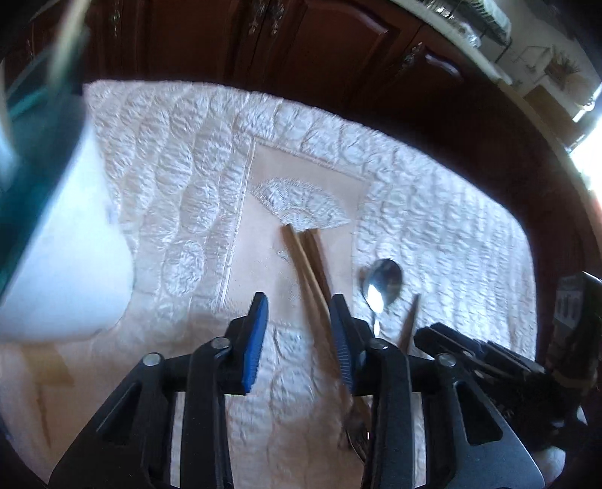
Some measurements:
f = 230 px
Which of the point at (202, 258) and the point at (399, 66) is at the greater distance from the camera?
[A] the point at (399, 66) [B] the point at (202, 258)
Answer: [A]
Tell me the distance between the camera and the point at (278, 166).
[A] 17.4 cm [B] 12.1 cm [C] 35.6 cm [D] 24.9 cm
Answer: [A]
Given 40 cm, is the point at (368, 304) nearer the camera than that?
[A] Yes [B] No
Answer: [A]
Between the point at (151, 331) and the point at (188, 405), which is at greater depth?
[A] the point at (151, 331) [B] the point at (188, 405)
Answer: [A]
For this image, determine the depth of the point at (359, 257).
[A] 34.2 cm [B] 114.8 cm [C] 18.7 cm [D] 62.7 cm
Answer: [C]
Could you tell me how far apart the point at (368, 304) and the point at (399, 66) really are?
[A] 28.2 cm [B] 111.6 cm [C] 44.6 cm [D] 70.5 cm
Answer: [D]
